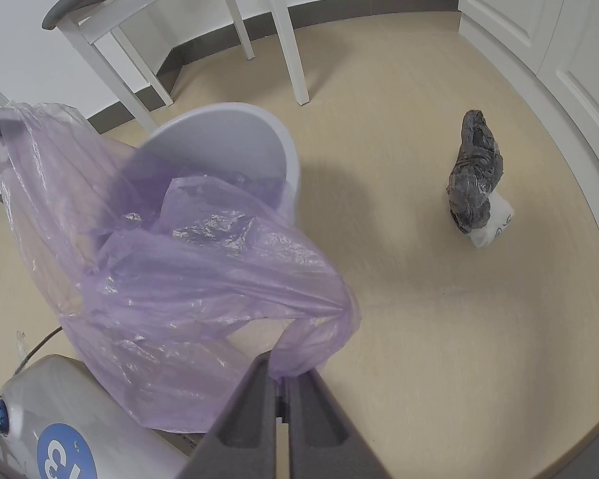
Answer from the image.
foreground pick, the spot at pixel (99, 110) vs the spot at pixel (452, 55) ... the spot at pixel (452, 55)
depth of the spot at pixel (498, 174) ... 25cm
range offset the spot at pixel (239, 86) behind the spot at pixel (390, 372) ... 33cm
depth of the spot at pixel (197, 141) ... 27cm
